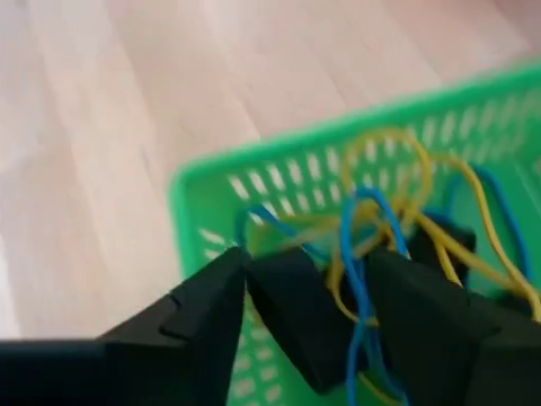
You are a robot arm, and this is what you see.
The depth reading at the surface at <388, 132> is 12.0 cm.
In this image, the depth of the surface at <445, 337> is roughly 6.7 cm.
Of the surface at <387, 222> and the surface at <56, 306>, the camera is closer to the surface at <387, 222>.
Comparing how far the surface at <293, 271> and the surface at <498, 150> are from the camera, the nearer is the surface at <293, 271>.
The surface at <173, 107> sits 19.5 cm from the camera.
